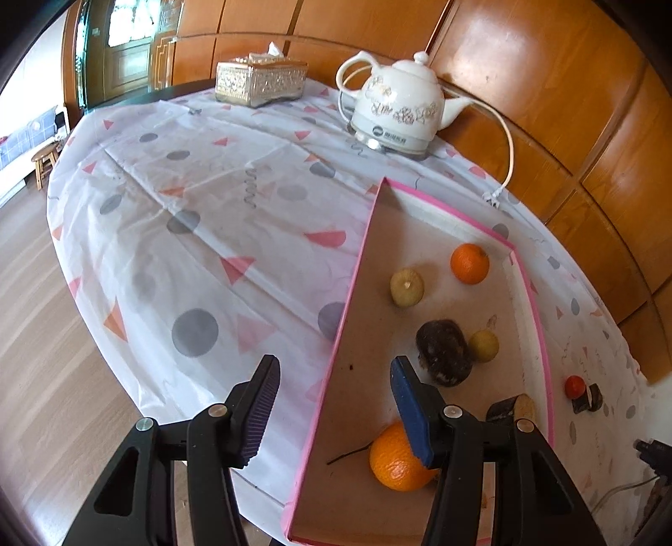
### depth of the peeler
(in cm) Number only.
Can't see any peeler

### At which pixel can you see a dark brown fruit, and how far away, in cm?
(443,351), 14.3 centimeters

### Find a large orange. Give the pixel, then the depth in cm.
(393,462), 9.7 centimeters

### Find the tissue box and give the pixel.
(261,82)

### Camera distance of the point at (252,232), in cm? Number only.
19.9

### Give a pixel on a small yellow fruit, and its distance along the optical axis in cm.
(485,345), 16.8 centimeters

